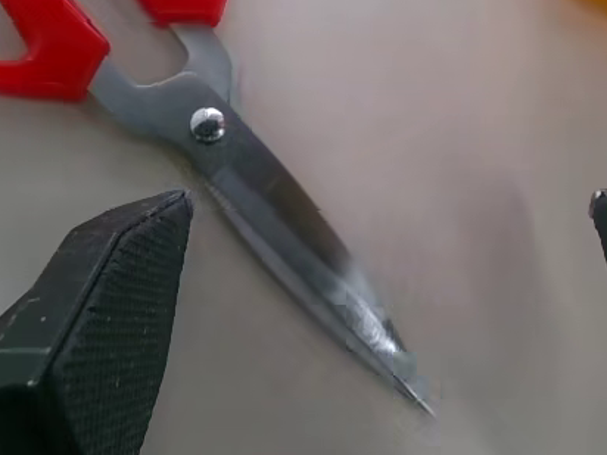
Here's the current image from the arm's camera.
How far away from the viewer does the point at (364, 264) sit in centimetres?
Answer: About 11.0 cm from the camera.
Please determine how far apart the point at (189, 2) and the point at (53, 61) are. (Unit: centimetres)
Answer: It comes to 2.6 cm.
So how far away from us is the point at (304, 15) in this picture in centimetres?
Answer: The camera is 11.7 cm from the point at (304, 15).
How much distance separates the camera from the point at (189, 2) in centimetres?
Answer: The camera is 10.8 cm from the point at (189, 2).
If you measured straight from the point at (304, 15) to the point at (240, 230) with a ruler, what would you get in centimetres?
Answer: Straight line: 4.7 cm.
